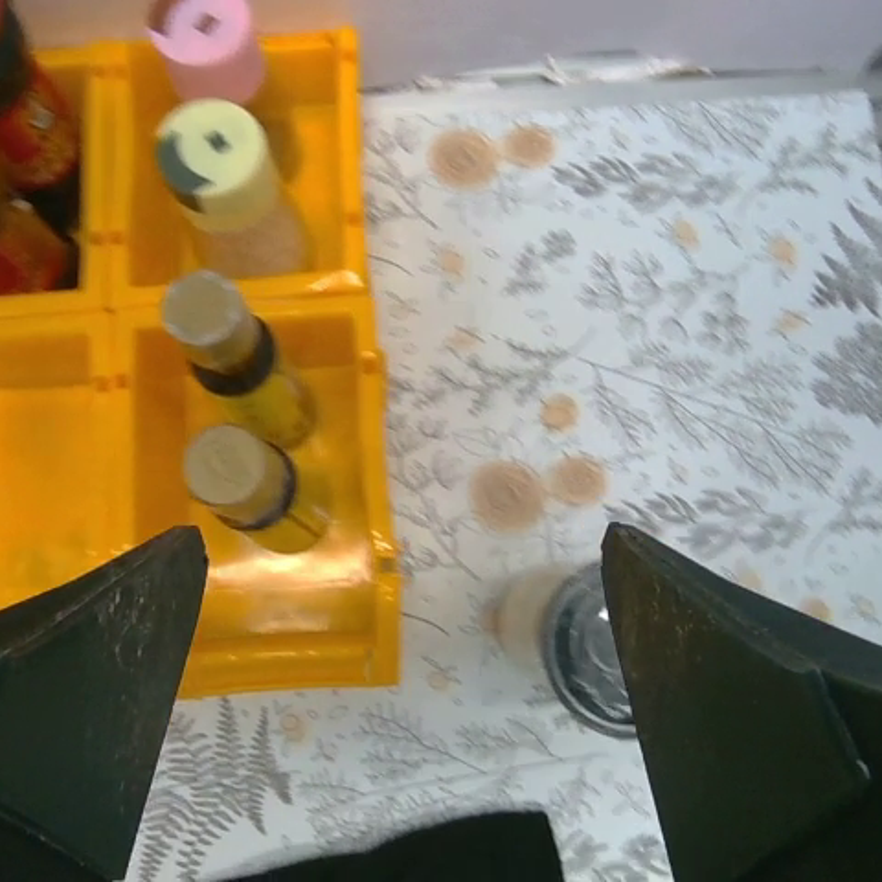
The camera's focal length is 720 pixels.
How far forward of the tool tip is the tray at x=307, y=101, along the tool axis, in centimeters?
Around 35.1 centimeters to go.
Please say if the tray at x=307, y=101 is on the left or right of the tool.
Left for the tray at x=307, y=101.
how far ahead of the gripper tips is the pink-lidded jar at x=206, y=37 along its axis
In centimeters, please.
Close to 26.2 centimeters.
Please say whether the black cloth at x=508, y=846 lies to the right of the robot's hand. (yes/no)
Yes.
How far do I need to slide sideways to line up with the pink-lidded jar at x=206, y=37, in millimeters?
90 millimeters to the left to line up with the pink-lidded jar at x=206, y=37.
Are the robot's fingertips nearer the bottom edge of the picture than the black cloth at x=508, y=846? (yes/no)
No.
